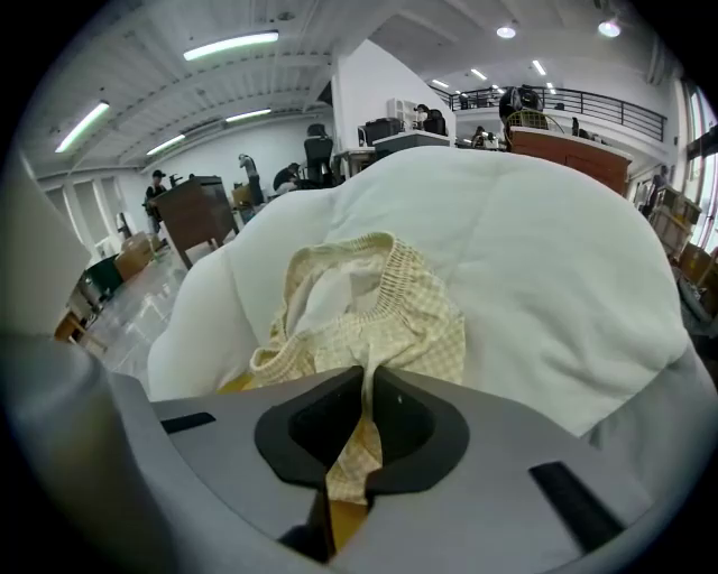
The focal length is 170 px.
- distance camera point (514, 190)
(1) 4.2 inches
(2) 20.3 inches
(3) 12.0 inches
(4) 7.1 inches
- (1) 4.2 inches
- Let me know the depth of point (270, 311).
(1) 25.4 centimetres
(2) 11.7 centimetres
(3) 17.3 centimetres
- (1) 25.4 centimetres
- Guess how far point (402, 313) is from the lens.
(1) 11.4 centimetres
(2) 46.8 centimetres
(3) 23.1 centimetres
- (1) 11.4 centimetres
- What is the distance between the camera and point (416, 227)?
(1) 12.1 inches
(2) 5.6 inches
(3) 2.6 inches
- (2) 5.6 inches
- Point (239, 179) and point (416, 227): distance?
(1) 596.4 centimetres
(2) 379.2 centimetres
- (1) 596.4 centimetres
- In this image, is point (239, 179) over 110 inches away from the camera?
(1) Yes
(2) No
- (1) Yes
